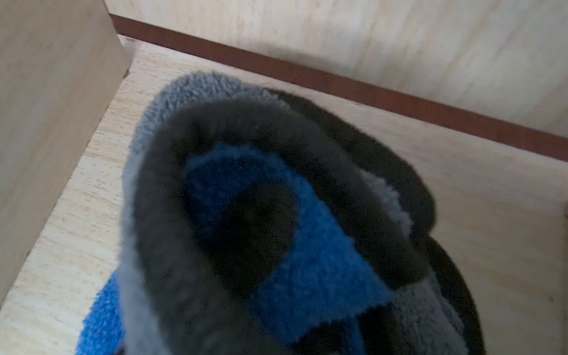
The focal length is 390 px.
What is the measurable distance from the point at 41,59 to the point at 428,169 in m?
0.138

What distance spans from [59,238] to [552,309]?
0.170m

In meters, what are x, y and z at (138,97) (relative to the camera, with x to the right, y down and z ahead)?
(-0.063, -0.032, 0.160)

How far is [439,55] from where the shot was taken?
110 millimetres

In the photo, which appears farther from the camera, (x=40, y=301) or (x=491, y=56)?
(x=40, y=301)

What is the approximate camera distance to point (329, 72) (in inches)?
5.05

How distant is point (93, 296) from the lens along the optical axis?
133mm

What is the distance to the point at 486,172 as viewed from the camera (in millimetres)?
152

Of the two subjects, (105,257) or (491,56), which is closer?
(491,56)

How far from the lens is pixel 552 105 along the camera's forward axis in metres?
0.114

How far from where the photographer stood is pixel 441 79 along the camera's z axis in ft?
0.384

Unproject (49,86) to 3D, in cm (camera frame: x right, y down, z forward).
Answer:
(-7.9, -2.8, 12.1)

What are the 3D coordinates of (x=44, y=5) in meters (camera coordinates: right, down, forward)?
(-0.074, -0.049, 0.109)

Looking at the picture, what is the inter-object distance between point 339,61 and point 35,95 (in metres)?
0.098

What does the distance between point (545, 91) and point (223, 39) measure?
9.4cm

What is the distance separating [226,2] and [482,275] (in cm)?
11.9

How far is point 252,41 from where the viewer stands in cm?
12.7

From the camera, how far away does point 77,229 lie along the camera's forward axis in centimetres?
14.1

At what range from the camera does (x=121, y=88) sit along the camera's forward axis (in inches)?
6.33

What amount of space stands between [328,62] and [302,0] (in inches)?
0.91
